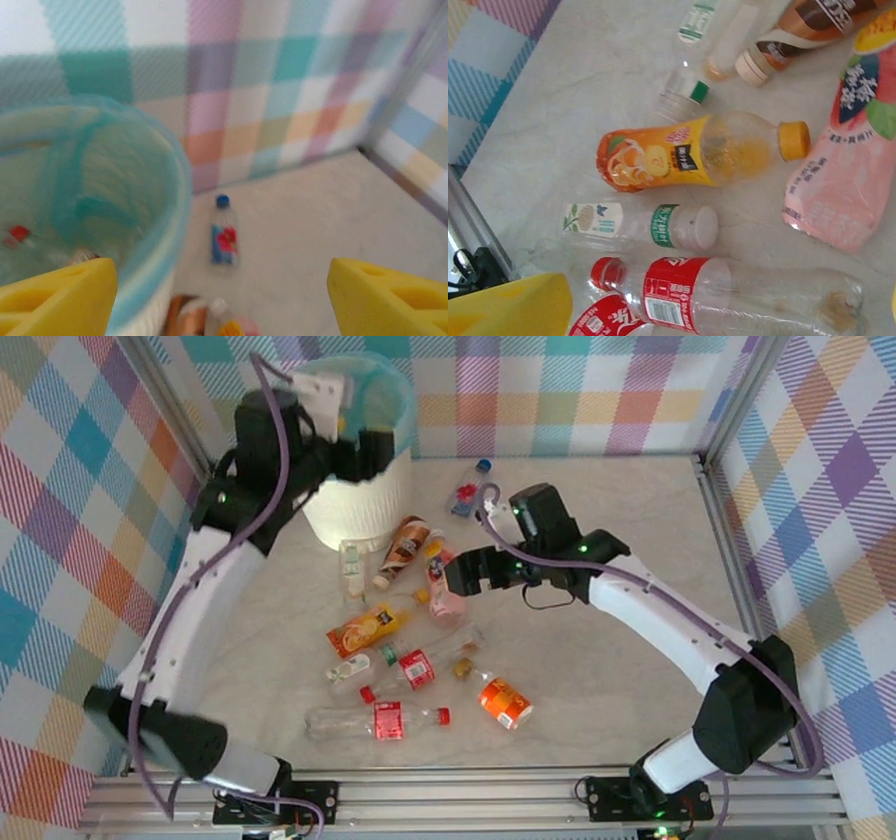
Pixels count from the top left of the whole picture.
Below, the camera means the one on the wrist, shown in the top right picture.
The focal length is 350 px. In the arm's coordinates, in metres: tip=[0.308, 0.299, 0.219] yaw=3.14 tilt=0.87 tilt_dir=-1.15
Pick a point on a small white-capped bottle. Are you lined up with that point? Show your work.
Small white-capped bottle: at (641, 223)
Going straight down, the gripper lands at: (843, 276)
Gap right in the image ≈ -0.163 m
Gap up in the image ≈ 0.045 m
Image right, in the arm's axes = (cos(yaw), sin(yaw)) = (cos(3.14), sin(3.14)) = (-1.000, 0.002)
Image up, in the arm's axes = (-sin(yaw), cos(yaw)) = (-0.002, -1.000)
Move = gap right × image right + gap up × image up = -0.163 × (-1.000, 0.002) + 0.045 × (-0.002, -1.000) = (0.163, -0.045) m
Goal = tip + move = (0.308, 0.299) + (0.163, -0.045) = (0.471, 0.254) m
Length of the move = √(0.163² + (-0.045)²) = 0.169 m
Lined up (within 0.02 m)? 0.169 ≥ 0.02, so no
